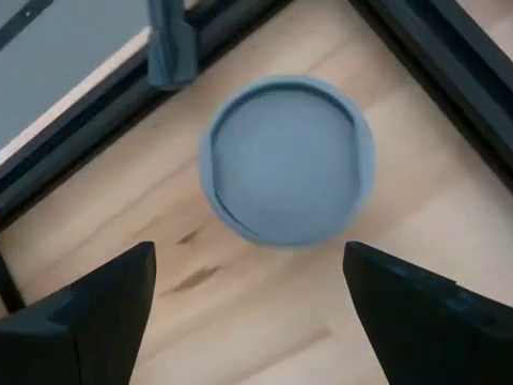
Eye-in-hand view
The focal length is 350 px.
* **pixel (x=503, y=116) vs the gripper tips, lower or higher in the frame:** higher
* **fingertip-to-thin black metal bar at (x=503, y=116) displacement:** 4.1 inches to the right, 1.4 inches up, 1.8 inches forward
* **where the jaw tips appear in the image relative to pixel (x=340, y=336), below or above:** above
